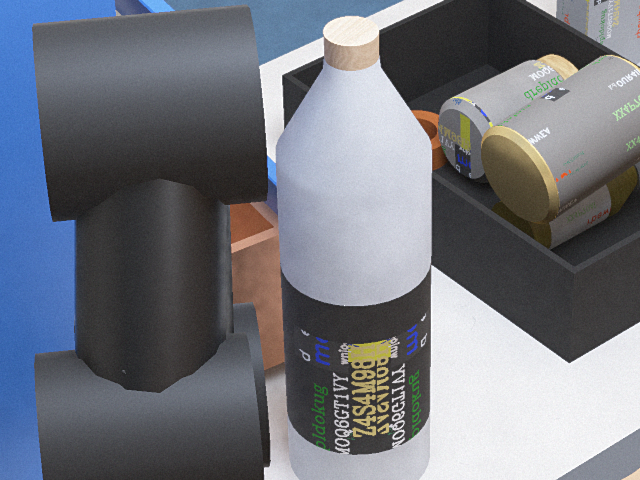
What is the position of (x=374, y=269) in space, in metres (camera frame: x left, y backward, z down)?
(-0.031, -1.259, 0.017)

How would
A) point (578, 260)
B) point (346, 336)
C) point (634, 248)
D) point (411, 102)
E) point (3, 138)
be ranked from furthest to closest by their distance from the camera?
point (411, 102) > point (578, 260) > point (634, 248) > point (346, 336) > point (3, 138)

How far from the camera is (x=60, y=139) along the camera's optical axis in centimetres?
93.7

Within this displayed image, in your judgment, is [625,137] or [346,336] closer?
[346,336]

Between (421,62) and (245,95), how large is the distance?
75.9 cm

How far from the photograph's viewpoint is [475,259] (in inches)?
59.22

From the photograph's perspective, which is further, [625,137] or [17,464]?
[625,137]

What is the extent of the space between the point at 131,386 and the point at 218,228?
3.07 inches

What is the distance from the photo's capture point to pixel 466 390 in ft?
4.749

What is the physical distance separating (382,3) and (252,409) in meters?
2.171

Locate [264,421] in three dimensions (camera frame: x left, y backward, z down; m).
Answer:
(0.028, -1.139, 0.092)

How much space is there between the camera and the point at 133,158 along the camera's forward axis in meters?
0.945

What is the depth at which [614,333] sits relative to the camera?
4.867ft

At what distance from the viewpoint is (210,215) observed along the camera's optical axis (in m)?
0.969

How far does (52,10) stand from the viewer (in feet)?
3.877

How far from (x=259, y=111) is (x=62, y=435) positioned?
16.1cm

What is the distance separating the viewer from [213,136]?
945 millimetres
